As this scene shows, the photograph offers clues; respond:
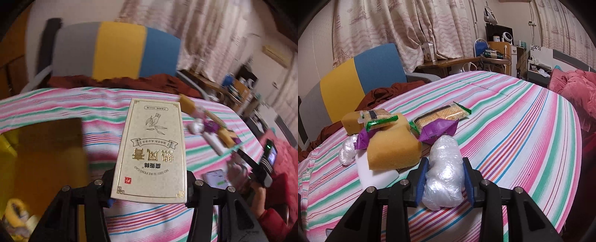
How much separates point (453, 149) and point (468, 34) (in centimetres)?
165.3

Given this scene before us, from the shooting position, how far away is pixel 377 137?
0.483ft

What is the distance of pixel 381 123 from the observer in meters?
0.164

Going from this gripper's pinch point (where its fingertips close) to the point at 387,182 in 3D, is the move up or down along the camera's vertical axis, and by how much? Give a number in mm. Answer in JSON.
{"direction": "down", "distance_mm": 35}

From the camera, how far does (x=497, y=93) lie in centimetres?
29.9

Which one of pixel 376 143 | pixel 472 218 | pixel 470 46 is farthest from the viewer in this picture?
pixel 470 46

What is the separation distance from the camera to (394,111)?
1.007ft

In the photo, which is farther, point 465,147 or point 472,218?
point 465,147

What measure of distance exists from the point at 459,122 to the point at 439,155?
118mm

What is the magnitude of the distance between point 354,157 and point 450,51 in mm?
1312

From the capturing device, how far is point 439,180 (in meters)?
0.090

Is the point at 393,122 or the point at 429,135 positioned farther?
the point at 393,122

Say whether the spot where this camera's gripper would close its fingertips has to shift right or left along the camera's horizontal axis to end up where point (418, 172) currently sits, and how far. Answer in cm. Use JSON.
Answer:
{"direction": "left", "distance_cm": 2.3}

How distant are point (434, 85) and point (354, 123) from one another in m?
0.314

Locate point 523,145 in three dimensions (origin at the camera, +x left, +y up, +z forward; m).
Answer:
(-0.123, -0.024, 0.147)

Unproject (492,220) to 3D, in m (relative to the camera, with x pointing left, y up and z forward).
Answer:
(-0.025, -0.047, 0.041)

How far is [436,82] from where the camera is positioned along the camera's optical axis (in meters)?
0.442

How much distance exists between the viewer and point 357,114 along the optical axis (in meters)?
0.249

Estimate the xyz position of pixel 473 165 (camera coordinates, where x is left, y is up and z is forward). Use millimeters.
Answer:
(-38, -47, 141)

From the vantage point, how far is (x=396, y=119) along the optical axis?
0.592 ft

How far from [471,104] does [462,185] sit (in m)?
0.212

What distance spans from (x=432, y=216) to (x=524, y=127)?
0.204 metres

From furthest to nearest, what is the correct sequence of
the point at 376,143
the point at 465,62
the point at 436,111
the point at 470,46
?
the point at 470,46
the point at 465,62
the point at 436,111
the point at 376,143

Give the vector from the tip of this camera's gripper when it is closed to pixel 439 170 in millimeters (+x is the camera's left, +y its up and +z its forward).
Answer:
(6, 1, -34)

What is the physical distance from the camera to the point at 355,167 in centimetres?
16.3

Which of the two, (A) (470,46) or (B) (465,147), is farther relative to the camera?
(A) (470,46)

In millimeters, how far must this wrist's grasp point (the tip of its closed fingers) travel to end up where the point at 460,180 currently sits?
39
